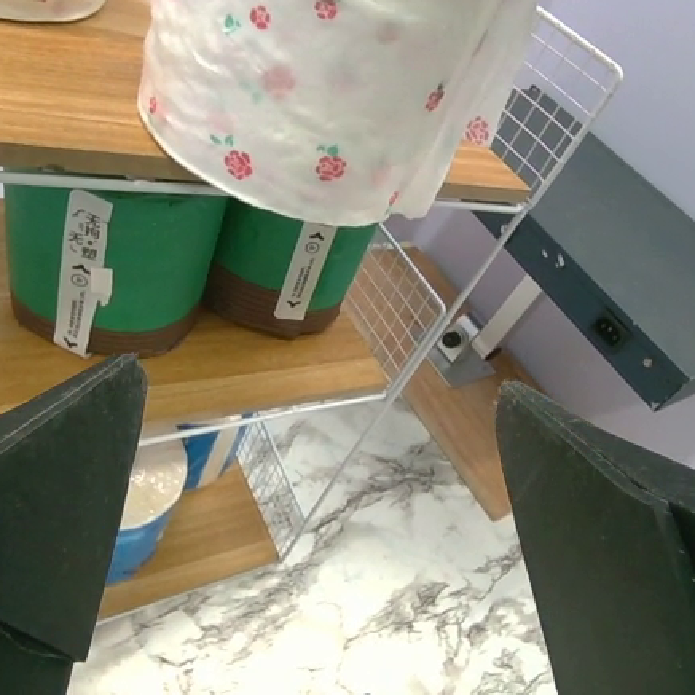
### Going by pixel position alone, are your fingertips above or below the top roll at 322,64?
Below.

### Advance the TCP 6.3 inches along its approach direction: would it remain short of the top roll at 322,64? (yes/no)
No.

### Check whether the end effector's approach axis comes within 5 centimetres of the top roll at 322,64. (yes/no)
Yes.

